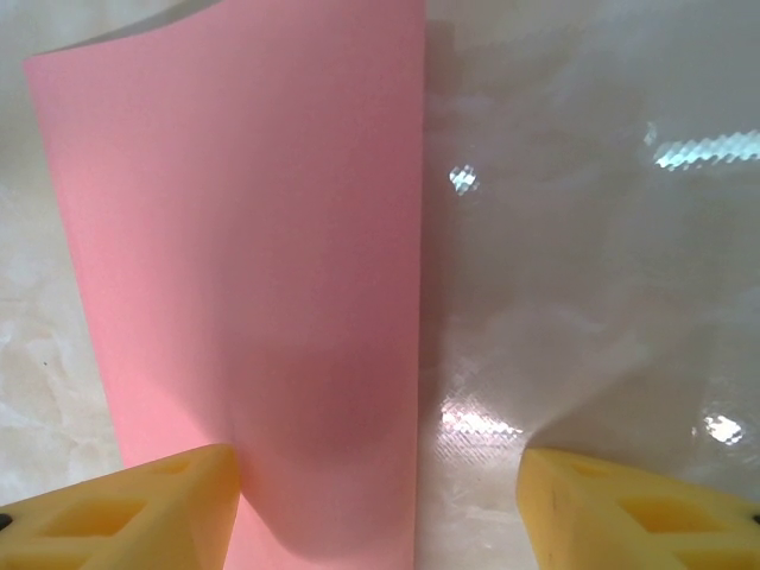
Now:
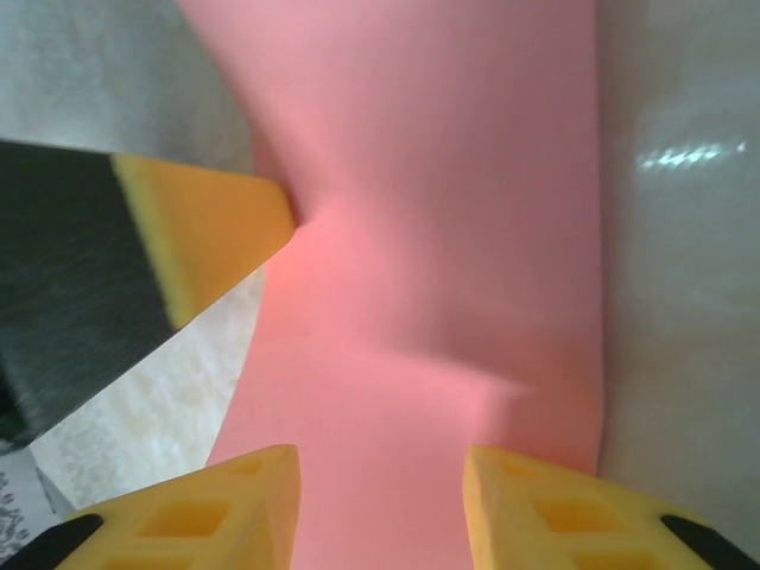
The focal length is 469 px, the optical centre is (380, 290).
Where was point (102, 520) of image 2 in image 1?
on the gripper
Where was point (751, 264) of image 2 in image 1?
[566, 428]
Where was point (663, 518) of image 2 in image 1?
on the gripper
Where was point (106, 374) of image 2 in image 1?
moved
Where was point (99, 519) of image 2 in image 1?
on the gripper
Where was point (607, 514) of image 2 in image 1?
on the gripper
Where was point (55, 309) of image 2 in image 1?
out of view
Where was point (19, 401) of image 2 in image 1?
out of view
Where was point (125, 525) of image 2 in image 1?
on the gripper
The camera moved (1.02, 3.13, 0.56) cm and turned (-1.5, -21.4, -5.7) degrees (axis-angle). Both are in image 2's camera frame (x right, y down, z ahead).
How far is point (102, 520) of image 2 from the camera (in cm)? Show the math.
Match in image 1: it moves with the camera, so can't triangulate
Depth ≈ 6.2 cm
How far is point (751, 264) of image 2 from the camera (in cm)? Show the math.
Match in image 1: (566, 428)
Lens distortion: small
With the camera's turn undone = (566, 428) rotated by (1.5, 21.4, 5.7) degrees = (794, 481)
Shift in y = 481 - 264 = 217 px
Pixels from centre = 481 - 290 = 191 px
Depth = (focal length × move down - pixels from centre × move ahead) / shift = (469 × 3.13 - 191 × 0.56) / 217 = (1467.97 - 106.96) / 217 = 1361.01 / 217 = 6.3 cm
